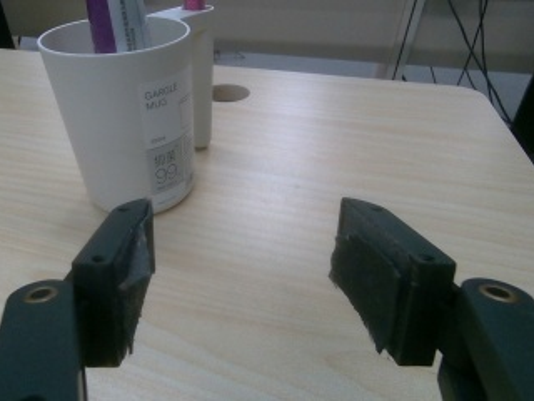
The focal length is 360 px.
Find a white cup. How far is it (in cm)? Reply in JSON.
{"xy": [120, 91], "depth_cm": 16.6}
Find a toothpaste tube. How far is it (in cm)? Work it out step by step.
Position in the image: (114, 32)
Edge pixels: (90, 27), (145, 22)
Size in pixels = √((145 − 90)² + (27 − 22)²) = 55 px
Physical size ≈ 2.5 cm
Distance from the camera = focal length × physical size / size in pixels = 360 × 2.5 / 55 = 16.4 cm
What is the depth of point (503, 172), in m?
0.252
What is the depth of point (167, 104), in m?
0.181
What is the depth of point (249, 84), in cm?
39.3
